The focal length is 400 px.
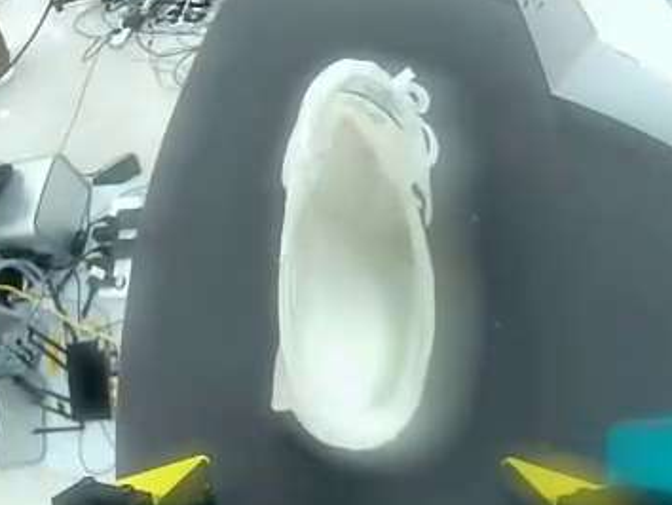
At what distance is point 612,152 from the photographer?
1.211ft

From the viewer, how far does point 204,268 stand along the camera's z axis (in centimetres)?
28.9

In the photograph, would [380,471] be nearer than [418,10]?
Yes

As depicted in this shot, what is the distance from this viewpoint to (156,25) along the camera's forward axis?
1.422 meters

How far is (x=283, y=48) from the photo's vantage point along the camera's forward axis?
37.5cm

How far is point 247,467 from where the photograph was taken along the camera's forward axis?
241 millimetres

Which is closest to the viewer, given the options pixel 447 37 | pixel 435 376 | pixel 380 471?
pixel 380 471

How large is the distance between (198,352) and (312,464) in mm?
112

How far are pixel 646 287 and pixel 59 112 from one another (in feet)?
5.934

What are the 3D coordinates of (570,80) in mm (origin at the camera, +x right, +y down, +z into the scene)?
(250, -203, 361)

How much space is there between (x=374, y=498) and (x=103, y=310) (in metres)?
0.894

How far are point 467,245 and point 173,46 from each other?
156.4 cm

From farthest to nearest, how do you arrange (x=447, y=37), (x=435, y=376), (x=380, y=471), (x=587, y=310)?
(x=447, y=37) → (x=587, y=310) → (x=435, y=376) → (x=380, y=471)

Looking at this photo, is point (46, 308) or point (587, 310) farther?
point (46, 308)

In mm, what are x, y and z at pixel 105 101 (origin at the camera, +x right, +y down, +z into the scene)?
(-874, -611, 1278)

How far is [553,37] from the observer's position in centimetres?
37.7

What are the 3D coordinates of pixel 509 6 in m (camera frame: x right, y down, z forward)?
(0.230, -0.359, 0.450)

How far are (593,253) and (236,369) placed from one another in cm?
32.5

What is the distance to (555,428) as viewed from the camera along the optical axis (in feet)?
0.860

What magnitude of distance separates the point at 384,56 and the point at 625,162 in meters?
0.294

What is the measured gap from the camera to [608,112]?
1.267ft

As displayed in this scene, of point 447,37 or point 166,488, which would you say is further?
point 447,37

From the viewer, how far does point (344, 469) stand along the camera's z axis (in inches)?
9.64
